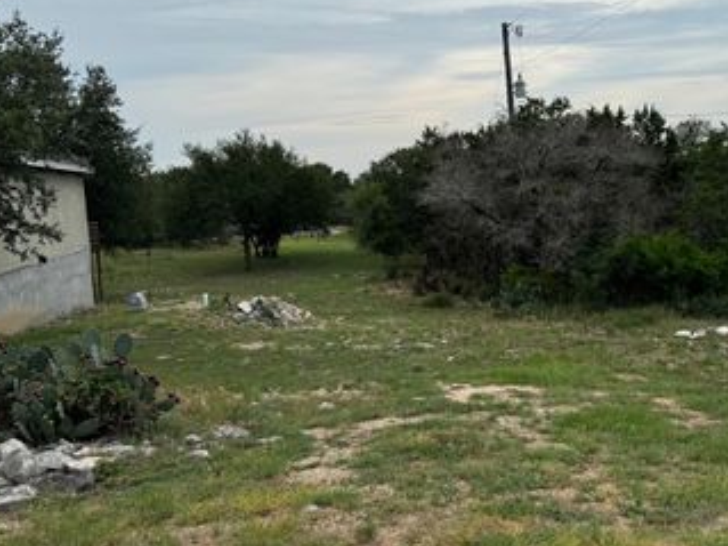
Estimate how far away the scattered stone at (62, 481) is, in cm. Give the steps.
Edge pixels: (36, 483), (94, 483)
Real size ≈ 39.7 cm
Size in pixels = 94 − 36 = 58 px
Focal length ≈ 1000 px
Distance = focal length × real size / size in pixels = 1000 × 39.7 / 58 = 684.5 cm
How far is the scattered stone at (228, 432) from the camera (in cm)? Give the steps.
Edge pixels: (212, 431), (249, 432)
Real size ≈ 31.7 cm
Size in pixels = √((249 − 212)² + (432 − 431)²) = 37 px
Distance = focal length × real size / size in pixels = 1000 × 31.7 / 37 = 856.8 cm
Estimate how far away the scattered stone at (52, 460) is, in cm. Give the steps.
Edge pixels: (34, 462), (70, 458)
Real size ≈ 25.5 cm
Size in pixels = √((70 − 34)² + (462 − 458)²) = 36 px
Distance = focal length × real size / size in pixels = 1000 × 25.5 / 36 = 708.3 cm
